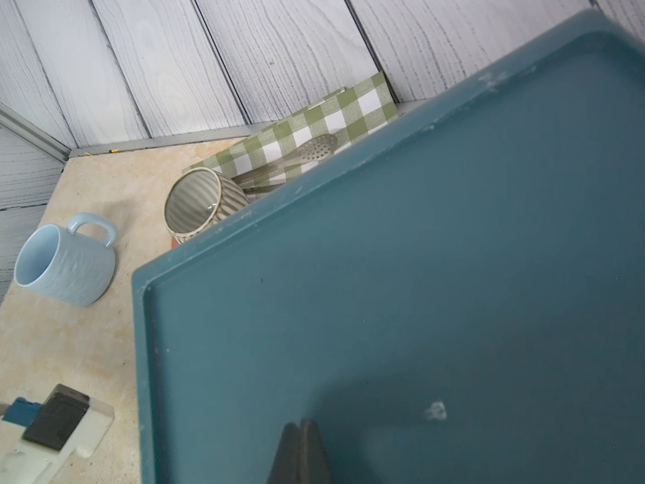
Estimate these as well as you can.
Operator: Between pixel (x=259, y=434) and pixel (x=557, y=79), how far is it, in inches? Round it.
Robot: about 6 inches
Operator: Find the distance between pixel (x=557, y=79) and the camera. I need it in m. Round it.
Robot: about 0.11 meters
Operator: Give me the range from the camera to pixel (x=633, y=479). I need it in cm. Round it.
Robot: about 7 centimeters
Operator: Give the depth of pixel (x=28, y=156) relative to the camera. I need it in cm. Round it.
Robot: about 59 centimeters
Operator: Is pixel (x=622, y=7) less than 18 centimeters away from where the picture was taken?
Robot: nope
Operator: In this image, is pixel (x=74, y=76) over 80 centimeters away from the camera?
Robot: nope
